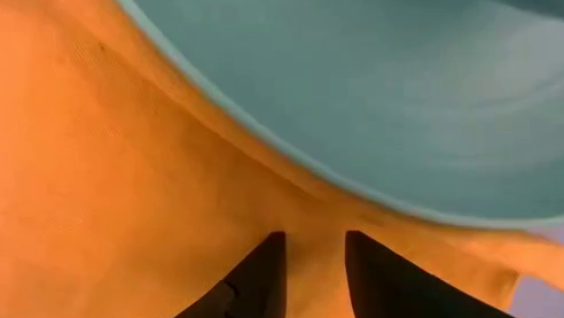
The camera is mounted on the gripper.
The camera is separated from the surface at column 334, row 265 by 116mm.
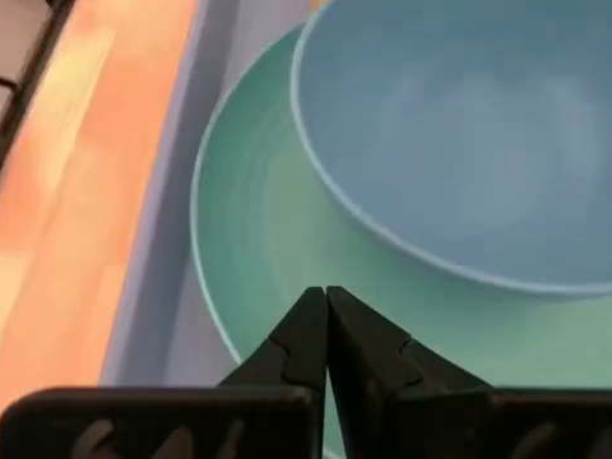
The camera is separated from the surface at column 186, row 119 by 226mm.
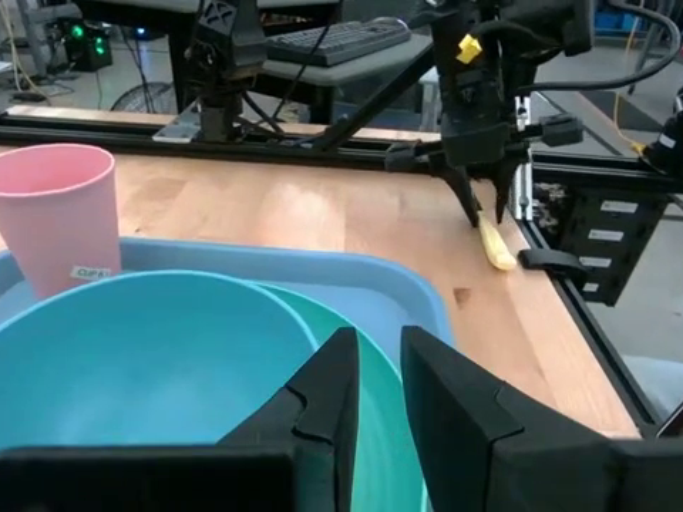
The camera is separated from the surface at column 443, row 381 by 76mm.
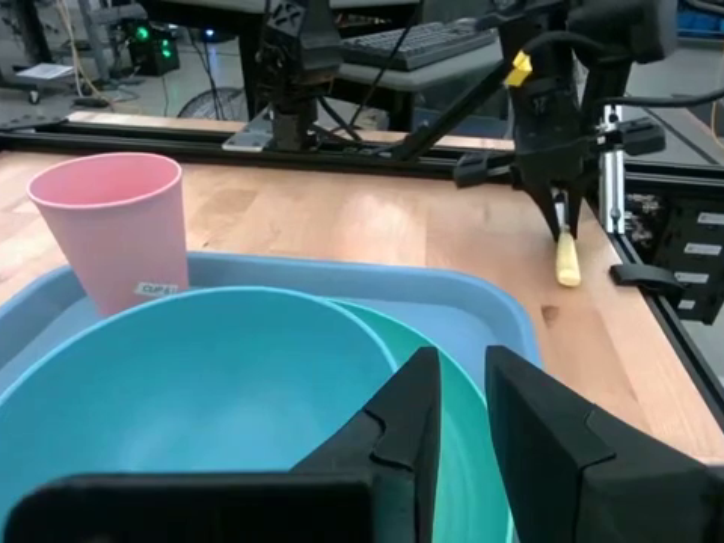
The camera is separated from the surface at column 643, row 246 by 607mm.
